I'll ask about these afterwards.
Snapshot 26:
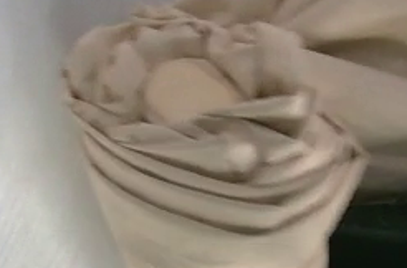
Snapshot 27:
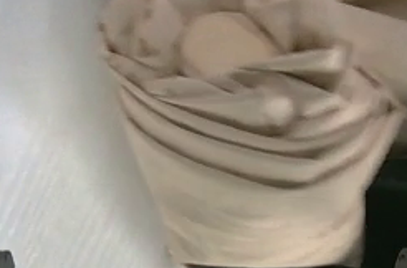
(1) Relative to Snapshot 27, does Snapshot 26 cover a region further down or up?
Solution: up
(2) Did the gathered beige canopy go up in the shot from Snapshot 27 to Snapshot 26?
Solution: no
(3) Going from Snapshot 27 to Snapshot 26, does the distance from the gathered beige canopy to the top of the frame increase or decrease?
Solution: increase
